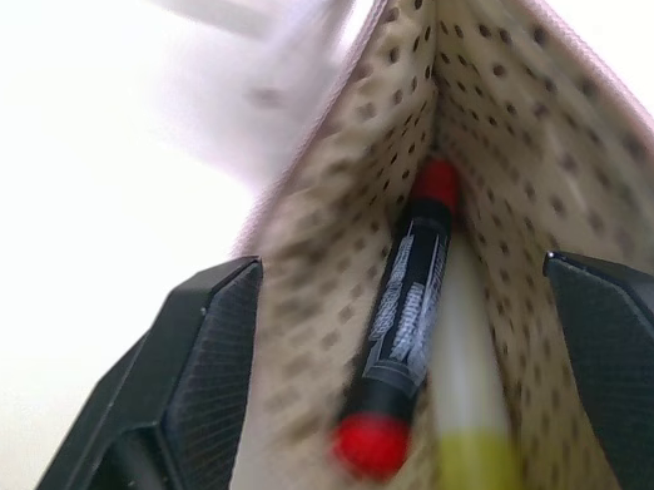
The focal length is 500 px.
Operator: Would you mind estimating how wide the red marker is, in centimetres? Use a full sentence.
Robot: The red marker has a width of 1.9 cm.
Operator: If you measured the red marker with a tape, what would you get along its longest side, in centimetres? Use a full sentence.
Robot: The longest measurement of the red marker is around 10.5 cm.
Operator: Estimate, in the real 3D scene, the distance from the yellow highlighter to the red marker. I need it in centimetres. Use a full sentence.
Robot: The distance of the yellow highlighter from the red marker is about 4.2 cm.
